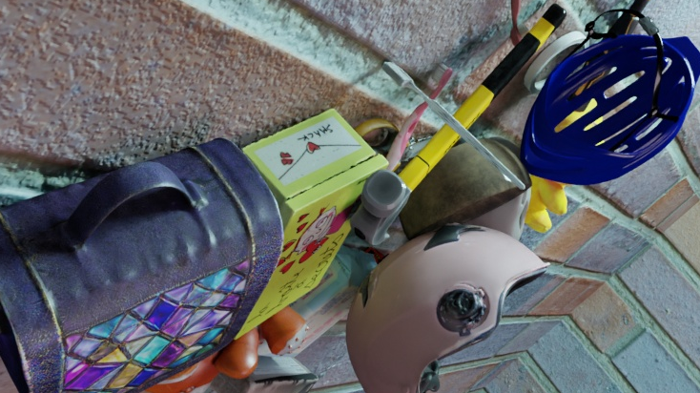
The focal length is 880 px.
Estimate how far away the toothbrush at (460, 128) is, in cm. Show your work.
Edges: (384, 62), (523, 188)
Real size parallel to the image plane ≈ 16.5 cm
Apparent size = √((523 − 384)² + (188 − 62)²) = 188 px
Depth = focal length × real size ÷ apparent size = 880 × 16.5 ÷ 188 = 77.2 cm
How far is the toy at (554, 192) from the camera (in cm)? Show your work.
Edges: (572, 112), (537, 232)
Real size parallel to the image plane ≈ 17.6 cm
Apparent size = √((572 − 537)² + (232 − 112)²) = 125 px
Depth = focal length × real size ÷ apparent size = 880 × 17.6 ÷ 125 = 123.9 cm
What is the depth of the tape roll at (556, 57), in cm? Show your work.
Edges: (582, 31), (527, 90)
Real size parallel to the image plane ≈ 9.8 cm
Apparent size = √((582 − 527)² + (90 − 31)²) = 81 px
Depth = focal length × real size ÷ apparent size = 880 × 9.8 ÷ 81 = 106.5 cm
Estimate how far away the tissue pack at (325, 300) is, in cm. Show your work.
Edges: (369, 251), (279, 355)
Real size parallel to the image plane ≈ 16.6 cm
Apparent size = √((369 − 279)² + (355 − 251)²) = 138 px
Depth = focal length × real size ÷ apparent size = 880 × 16.6 ÷ 138 = 105.9 cm
